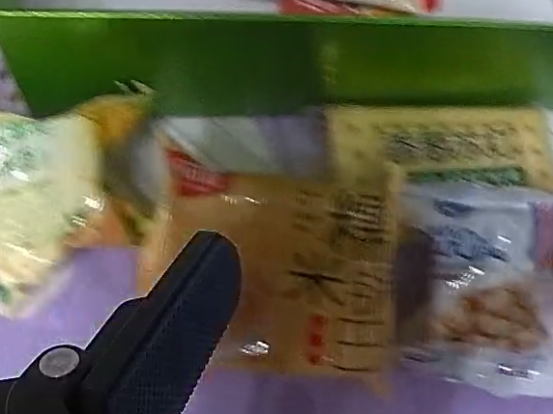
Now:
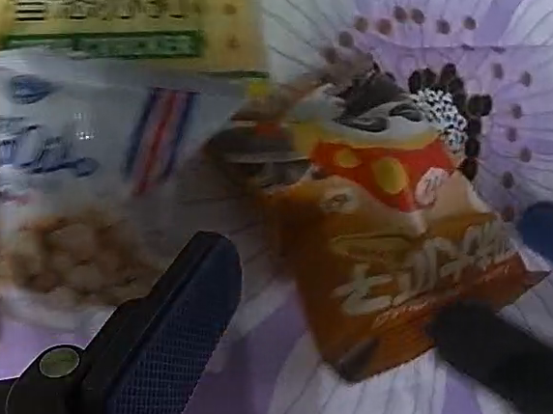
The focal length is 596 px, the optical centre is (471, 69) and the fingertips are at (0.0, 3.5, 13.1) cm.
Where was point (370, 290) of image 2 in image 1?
out of view
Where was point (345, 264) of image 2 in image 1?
out of view
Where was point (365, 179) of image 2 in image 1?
out of view
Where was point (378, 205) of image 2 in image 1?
out of view
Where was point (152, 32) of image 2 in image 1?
[492, 168]
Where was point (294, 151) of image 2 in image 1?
out of view
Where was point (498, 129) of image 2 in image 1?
out of view
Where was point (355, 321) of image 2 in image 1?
out of view
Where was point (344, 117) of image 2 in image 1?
out of view
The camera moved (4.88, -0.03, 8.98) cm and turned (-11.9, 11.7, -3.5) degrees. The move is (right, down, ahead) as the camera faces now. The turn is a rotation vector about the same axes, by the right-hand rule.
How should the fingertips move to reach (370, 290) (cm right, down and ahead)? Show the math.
In image 1: out of view, so can't triangulate
Depth ≈ 13.5 cm
Right of the camera ≈ -2.4 cm
Down from the camera ≈ 5.3 cm
Offset = (right, down, depth) − fingertips = (-2.4, 5.3, 13.5) − (0.0, 3.5, 13.1) = (-2.4, 1.8, 0.4) cm
Would closing now pinch that exact spot? no
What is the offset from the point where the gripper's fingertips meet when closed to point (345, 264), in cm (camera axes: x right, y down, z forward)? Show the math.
In image 1: out of view, so can't triangulate
Depth ≈ 14.0 cm
Right of the camera ≈ -3.1 cm
Down from the camera ≈ 4.9 cm
Offset = (right, down, depth) − fingertips = (-3.1, 4.9, 14.0) − (0.0, 3.5, 13.1) = (-3.1, 1.4, 0.9) cm
Would closing now pinch that exact spot? maybe
